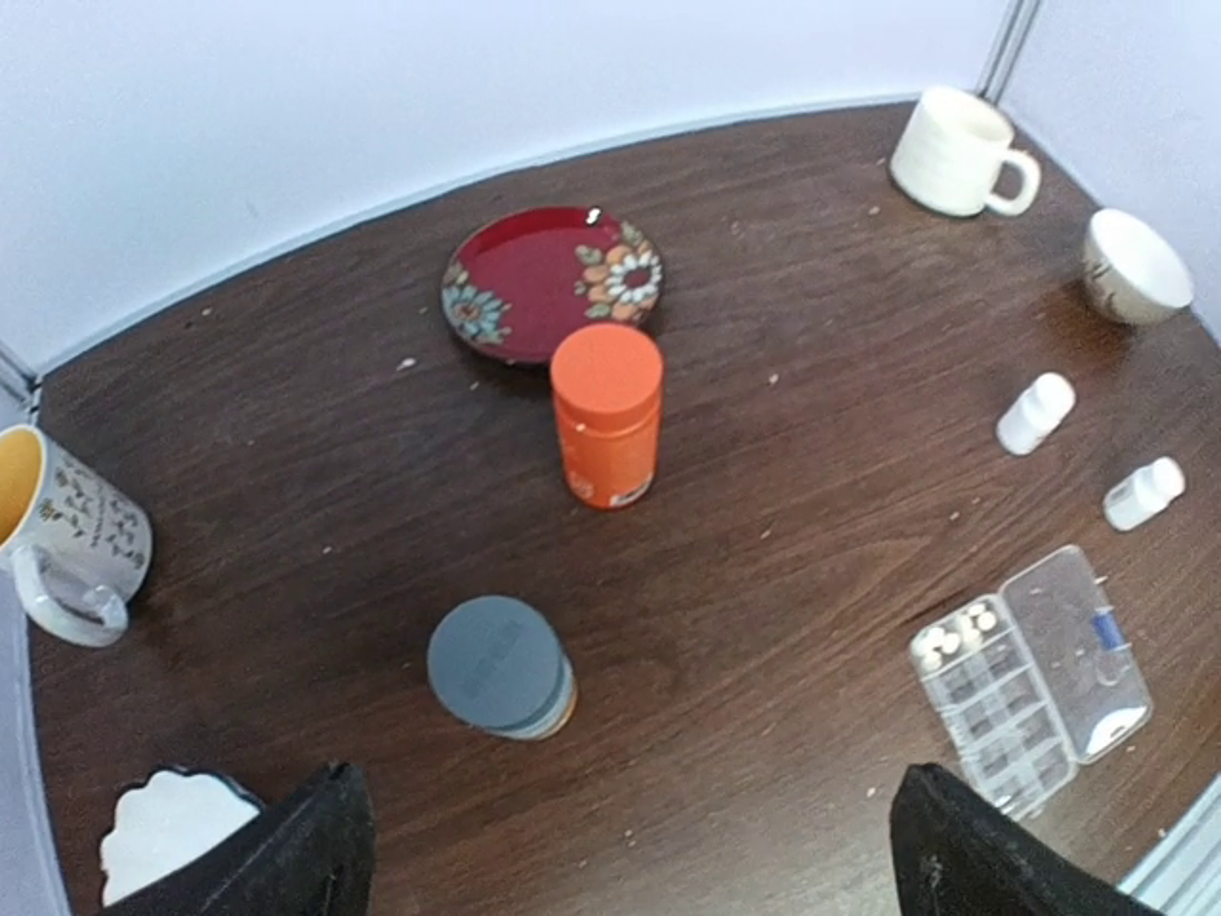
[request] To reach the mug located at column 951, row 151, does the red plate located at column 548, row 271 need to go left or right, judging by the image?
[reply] right
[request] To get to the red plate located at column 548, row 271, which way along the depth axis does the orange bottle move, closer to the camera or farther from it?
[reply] farther
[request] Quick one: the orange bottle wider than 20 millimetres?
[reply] yep
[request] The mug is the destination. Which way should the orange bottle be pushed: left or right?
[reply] right
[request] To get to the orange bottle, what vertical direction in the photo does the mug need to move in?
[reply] down
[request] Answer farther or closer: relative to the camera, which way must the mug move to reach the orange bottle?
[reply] closer
